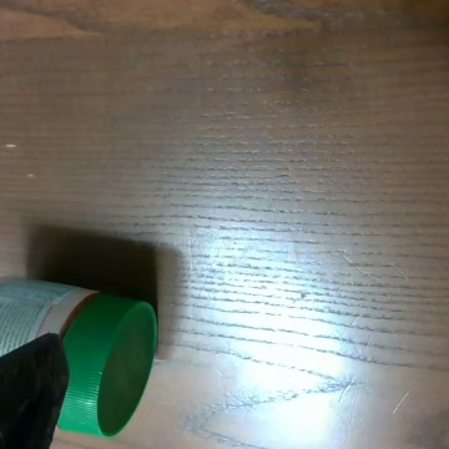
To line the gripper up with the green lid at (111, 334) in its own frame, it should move 3 inches left and 2 inches down.
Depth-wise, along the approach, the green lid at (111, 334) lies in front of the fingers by 3 inches.
